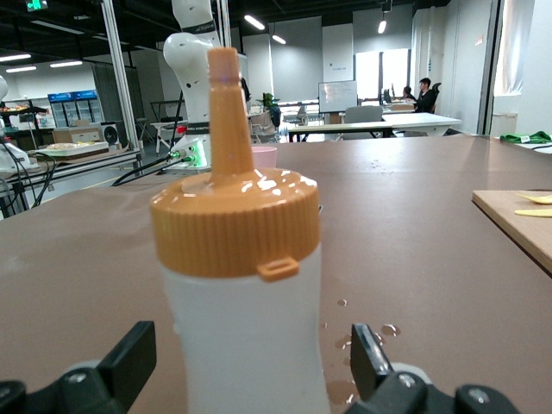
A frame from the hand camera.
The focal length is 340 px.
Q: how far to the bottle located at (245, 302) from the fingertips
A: ~9.2 cm
